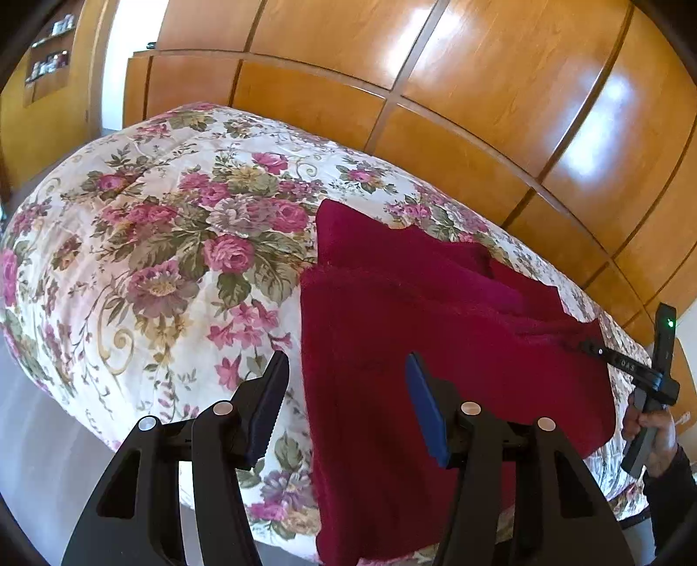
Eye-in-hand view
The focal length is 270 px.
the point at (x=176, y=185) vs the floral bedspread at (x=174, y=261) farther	the point at (x=176, y=185)
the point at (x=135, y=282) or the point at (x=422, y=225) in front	the point at (x=135, y=282)
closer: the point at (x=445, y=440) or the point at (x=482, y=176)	the point at (x=445, y=440)
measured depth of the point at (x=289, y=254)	24.6 centimeters
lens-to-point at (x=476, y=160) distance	50.7 centimeters
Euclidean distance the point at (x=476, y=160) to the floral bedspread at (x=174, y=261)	60.1 centimeters
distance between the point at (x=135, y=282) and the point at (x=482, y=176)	65.3 centimeters
